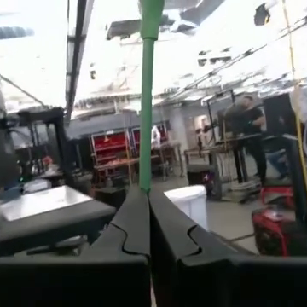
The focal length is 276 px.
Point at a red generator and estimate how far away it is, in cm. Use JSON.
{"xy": [279, 226], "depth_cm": 206.2}
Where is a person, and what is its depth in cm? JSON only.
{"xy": [245, 128], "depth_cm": 460.4}
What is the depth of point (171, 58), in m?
5.11
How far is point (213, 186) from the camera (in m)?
4.45
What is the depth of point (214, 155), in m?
4.86
